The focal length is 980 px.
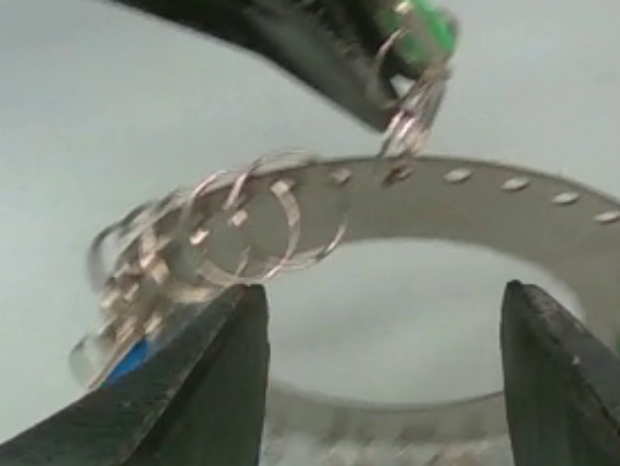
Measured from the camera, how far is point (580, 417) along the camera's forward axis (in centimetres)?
9.2

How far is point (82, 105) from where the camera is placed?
490mm

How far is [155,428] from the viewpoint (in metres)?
0.091

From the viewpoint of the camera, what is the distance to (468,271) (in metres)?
0.447

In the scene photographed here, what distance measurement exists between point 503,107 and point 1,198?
0.827ft

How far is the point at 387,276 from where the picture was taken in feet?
1.454

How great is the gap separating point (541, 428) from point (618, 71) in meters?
0.460

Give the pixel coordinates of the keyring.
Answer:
(553, 196)

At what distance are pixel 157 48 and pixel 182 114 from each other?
0.049m

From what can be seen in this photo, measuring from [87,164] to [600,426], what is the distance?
1.334 feet

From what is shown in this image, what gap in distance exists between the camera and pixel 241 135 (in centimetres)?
48.5

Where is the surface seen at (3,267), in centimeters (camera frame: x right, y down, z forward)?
(-13.2, 1.4, 43.6)

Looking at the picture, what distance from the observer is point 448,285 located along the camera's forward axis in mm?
442

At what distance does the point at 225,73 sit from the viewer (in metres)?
0.508

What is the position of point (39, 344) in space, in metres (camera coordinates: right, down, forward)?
(-0.111, 0.046, 0.415)
